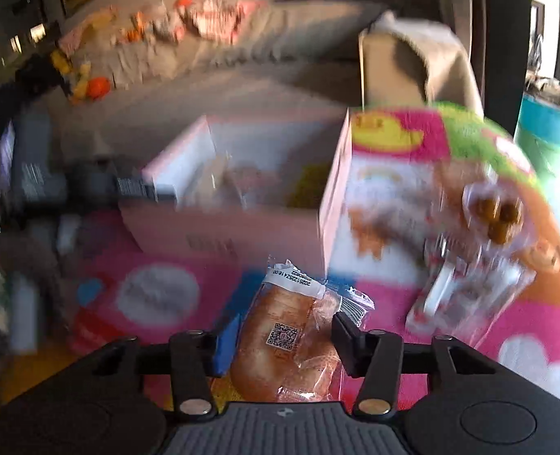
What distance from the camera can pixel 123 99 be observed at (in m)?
1.298

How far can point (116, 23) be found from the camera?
5.010ft

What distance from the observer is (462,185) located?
269mm

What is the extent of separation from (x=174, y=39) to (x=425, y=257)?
62.94 inches

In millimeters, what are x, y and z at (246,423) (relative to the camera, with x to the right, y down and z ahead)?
(-7, 38, 50)

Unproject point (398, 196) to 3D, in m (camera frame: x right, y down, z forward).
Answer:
(0.132, -0.035, 0.322)

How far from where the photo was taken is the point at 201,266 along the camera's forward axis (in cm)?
28.2

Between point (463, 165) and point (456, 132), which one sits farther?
point (456, 132)

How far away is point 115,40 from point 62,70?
553 mm

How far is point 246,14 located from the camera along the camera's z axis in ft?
3.793

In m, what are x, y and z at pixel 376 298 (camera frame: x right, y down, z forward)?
(0.078, 0.057, 0.232)

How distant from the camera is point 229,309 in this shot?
0.243 meters

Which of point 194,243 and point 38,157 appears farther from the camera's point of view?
point 194,243

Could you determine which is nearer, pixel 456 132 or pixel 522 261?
pixel 522 261

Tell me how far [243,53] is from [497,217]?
1384 millimetres

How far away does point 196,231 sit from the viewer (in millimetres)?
249

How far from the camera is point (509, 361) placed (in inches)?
6.38

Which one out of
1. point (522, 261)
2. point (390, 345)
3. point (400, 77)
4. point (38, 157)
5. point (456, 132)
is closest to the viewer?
point (390, 345)

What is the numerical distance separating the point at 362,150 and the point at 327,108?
0.402 meters

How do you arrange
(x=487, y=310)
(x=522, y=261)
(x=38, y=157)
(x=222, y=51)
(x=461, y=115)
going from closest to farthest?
1. (x=38, y=157)
2. (x=487, y=310)
3. (x=522, y=261)
4. (x=461, y=115)
5. (x=222, y=51)

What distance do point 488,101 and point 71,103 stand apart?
242.9cm

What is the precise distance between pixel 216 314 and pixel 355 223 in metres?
0.160

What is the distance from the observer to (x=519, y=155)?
371 millimetres
